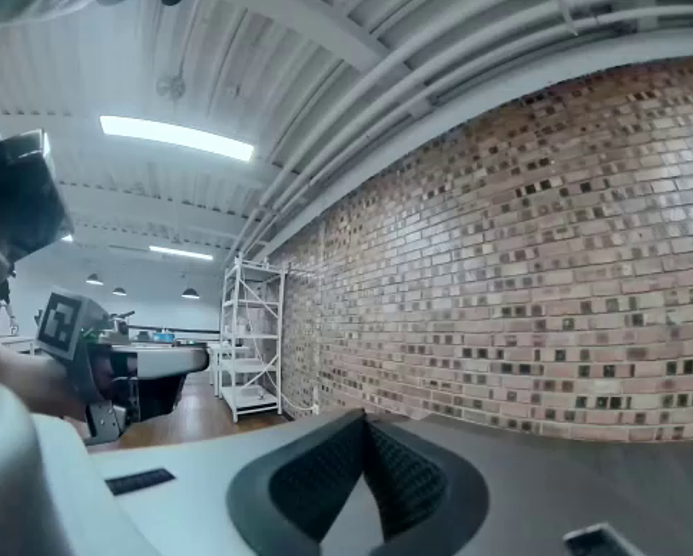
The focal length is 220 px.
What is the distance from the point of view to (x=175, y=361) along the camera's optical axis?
0.625 ft

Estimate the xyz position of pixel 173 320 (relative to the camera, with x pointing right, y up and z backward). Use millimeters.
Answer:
(-4108, -901, -4339)

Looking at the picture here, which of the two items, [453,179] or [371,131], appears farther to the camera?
[371,131]

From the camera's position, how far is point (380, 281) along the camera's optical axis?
4.783 feet

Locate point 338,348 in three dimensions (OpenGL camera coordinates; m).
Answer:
(-0.069, -0.579, -1.700)

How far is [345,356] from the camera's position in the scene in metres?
1.611

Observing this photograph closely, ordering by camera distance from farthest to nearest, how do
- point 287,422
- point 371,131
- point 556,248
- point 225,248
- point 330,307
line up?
1. point 225,248
2. point 287,422
3. point 330,307
4. point 371,131
5. point 556,248

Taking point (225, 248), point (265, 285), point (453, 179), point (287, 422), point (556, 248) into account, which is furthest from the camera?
point (225, 248)

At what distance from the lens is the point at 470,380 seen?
0.846m

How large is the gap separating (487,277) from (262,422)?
2.682 meters

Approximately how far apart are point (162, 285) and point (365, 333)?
526.5 cm

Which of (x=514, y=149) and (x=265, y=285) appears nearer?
(x=514, y=149)

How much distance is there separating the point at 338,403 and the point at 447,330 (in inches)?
44.05

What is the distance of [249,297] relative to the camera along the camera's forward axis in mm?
3097

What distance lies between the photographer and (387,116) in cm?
130.1

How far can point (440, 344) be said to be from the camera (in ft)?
3.330

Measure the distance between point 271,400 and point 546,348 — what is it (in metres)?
2.813

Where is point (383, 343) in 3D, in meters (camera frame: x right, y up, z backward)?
(0.234, -0.419, -1.330)

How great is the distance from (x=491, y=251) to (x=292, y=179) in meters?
2.395

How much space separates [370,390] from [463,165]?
5.014ft

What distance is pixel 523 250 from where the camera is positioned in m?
0.774

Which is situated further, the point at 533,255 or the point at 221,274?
the point at 221,274

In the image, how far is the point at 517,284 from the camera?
0.773 meters
